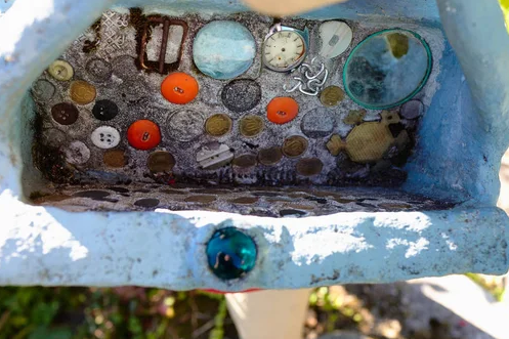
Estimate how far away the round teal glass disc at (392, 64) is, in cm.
28.8
